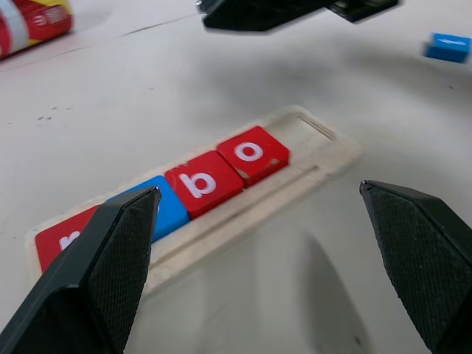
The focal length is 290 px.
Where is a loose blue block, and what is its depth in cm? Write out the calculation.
Pixel: (448, 46)
Edge pixels: (445, 61), (450, 34)
Apparent span = sqrt((450 - 445)^2 + (61 - 34)^2) = 27 px
Real span: about 2.2 cm
Depth = focal length * real span / apparent span = 290 * 2.2 / 27 = 23.6 cm
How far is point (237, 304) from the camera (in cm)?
11.3
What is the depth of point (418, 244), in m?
0.071
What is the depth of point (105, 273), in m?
0.063
